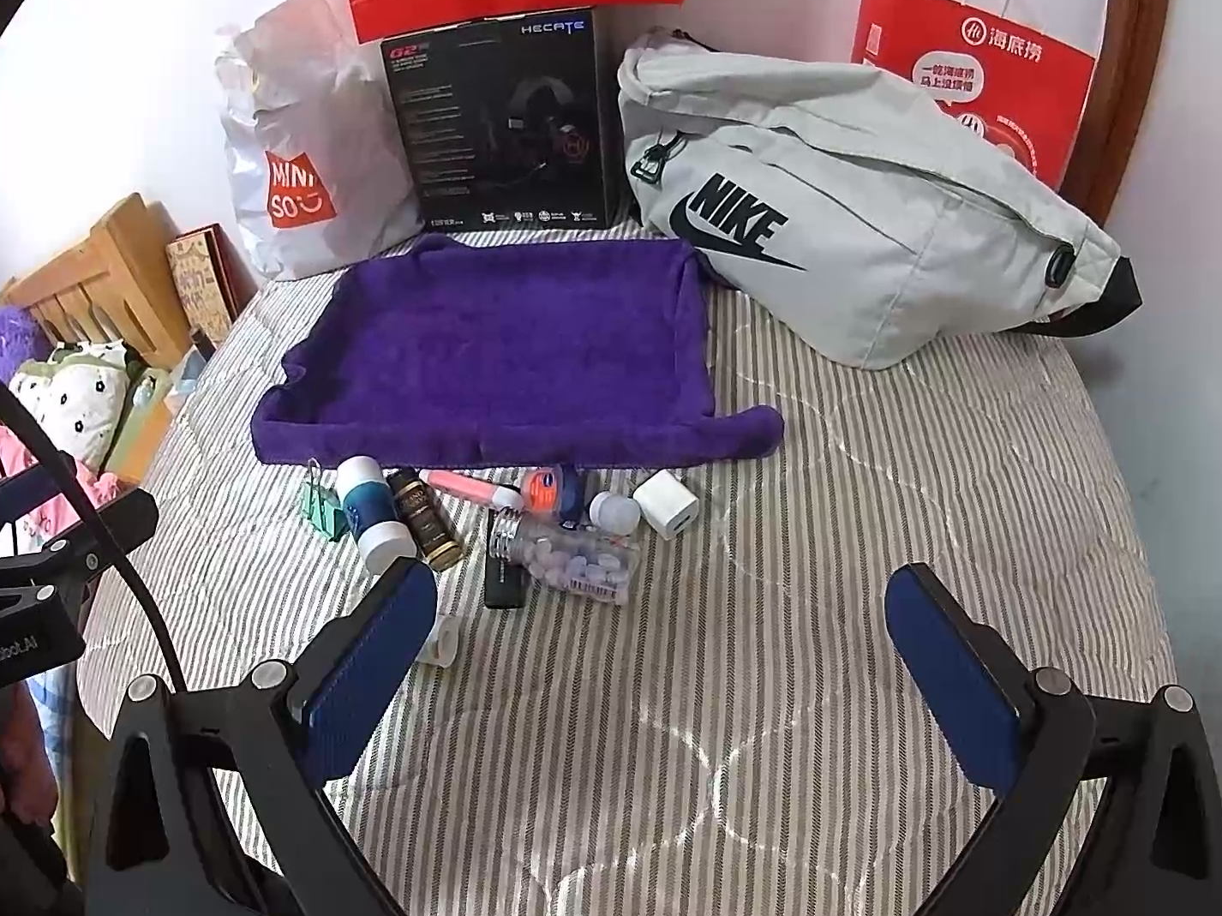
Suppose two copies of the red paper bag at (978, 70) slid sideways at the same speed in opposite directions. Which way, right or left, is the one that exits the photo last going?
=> Left
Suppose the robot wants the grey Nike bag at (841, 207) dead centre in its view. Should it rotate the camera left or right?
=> Right
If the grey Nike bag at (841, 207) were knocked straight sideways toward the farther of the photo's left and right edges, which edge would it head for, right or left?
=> Left
